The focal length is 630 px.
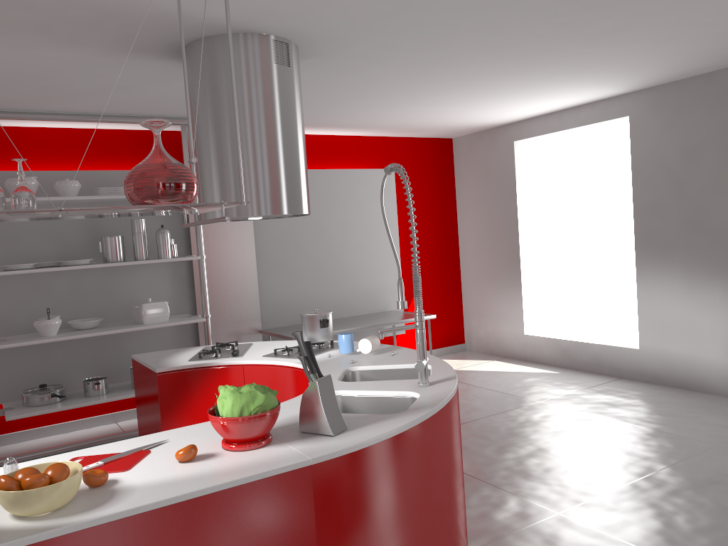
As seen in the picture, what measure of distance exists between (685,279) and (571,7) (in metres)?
2.99

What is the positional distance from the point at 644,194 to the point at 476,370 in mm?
2424

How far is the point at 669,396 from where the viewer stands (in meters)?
5.23

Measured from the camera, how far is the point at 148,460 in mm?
1905

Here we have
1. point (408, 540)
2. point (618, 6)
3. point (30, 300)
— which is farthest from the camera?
point (30, 300)

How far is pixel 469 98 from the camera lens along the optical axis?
5344 millimetres

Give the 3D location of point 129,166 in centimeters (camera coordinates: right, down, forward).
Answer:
(-211, -95, 566)

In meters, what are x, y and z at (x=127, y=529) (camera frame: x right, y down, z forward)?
(-0.58, 0.63, 1.56)

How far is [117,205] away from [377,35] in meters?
2.94

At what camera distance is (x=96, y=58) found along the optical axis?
353 centimetres

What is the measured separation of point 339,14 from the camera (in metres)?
3.10

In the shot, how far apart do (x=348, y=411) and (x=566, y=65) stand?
312 cm

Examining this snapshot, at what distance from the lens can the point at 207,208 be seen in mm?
1904

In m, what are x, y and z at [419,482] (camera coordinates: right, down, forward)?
(0.19, 0.71, 2.14)

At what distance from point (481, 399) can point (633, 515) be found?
2373 millimetres

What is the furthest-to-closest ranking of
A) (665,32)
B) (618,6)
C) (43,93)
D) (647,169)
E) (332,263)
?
1. (332,263)
2. (647,169)
3. (43,93)
4. (665,32)
5. (618,6)

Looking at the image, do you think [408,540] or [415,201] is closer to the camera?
[408,540]

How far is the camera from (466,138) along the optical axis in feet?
24.4

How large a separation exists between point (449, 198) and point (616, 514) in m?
4.89

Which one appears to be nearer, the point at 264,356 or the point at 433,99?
the point at 264,356

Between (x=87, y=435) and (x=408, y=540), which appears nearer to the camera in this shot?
(x=408, y=540)

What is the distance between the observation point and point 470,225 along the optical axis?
751 cm

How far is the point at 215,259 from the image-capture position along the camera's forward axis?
571cm
